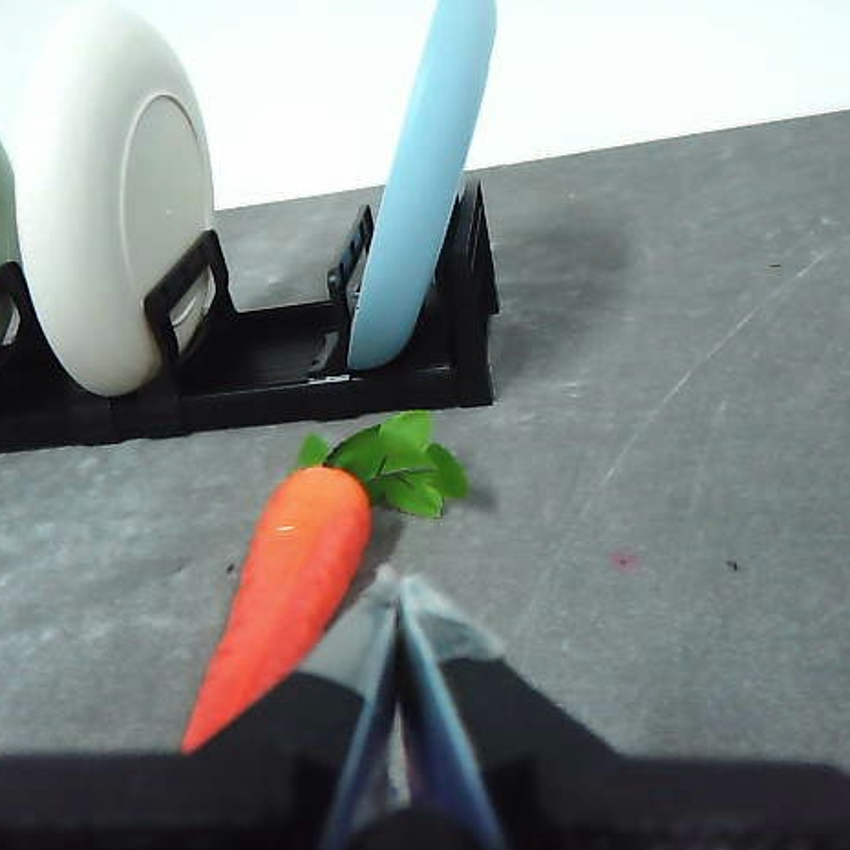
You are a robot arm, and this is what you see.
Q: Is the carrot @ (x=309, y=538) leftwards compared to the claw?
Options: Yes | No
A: Yes
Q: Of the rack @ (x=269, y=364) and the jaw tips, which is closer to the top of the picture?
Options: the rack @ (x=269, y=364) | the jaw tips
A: the rack @ (x=269, y=364)
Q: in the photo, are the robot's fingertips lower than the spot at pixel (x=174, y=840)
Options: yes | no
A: no
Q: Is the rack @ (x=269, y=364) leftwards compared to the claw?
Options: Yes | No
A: Yes
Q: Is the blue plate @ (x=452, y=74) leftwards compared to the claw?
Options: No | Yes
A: No
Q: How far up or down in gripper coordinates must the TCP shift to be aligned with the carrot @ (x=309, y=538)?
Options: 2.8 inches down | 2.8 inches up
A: 2.8 inches down
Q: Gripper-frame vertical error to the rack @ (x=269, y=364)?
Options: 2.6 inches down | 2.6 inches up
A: 2.6 inches down
